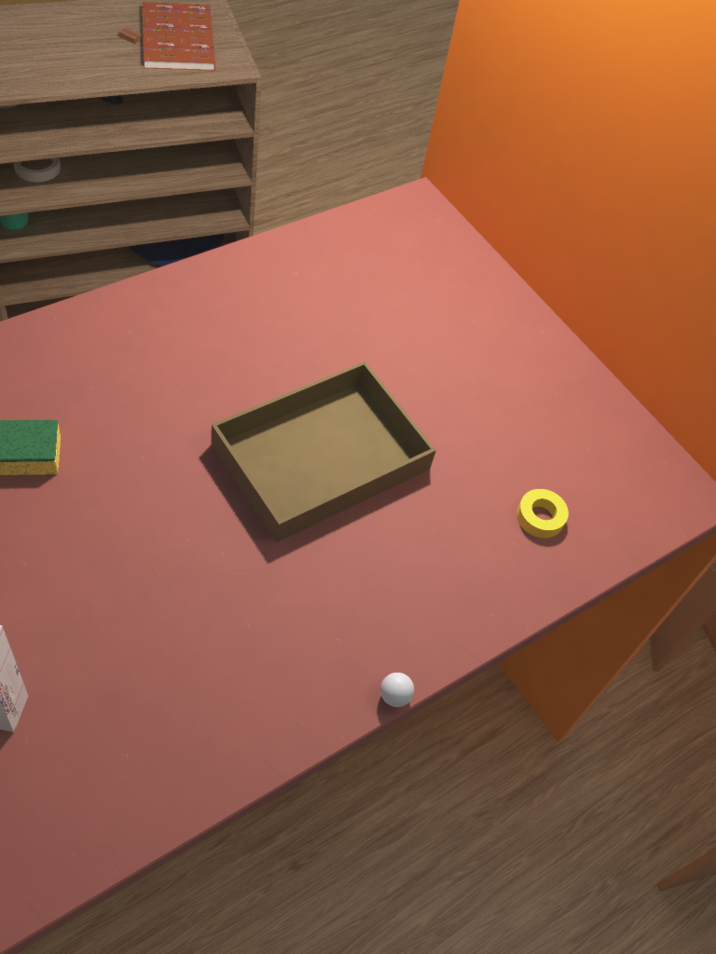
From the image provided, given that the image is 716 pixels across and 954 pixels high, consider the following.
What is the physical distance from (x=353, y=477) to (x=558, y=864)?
1022mm

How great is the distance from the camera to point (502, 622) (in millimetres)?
1167

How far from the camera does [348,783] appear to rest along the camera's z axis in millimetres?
1902

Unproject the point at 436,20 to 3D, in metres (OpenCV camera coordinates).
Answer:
(0.270, -1.569, 3.426)

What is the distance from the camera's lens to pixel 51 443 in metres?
1.187

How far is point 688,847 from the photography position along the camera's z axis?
1916mm

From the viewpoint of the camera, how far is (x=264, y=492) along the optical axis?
4.014 feet

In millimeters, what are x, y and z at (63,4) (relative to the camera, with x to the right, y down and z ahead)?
(-612, -984, 2078)

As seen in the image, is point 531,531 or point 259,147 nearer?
point 531,531

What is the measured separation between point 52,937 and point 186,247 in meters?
1.548

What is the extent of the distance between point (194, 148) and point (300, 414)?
3.986 feet

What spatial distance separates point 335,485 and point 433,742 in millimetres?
907

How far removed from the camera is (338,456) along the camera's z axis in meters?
1.269

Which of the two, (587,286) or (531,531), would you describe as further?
(587,286)

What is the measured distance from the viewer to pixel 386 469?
1267 mm

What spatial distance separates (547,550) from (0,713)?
0.652 meters

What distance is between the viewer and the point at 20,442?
1.183 m

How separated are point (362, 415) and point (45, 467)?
0.403 metres

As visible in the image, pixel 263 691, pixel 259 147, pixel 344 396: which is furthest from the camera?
pixel 259 147

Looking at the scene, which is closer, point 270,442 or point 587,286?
point 270,442

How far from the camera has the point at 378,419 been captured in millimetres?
1310

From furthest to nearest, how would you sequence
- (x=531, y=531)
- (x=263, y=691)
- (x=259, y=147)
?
1. (x=259, y=147)
2. (x=531, y=531)
3. (x=263, y=691)

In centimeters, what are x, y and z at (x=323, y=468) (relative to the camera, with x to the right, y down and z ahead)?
(-4.3, -1.1, 125.5)
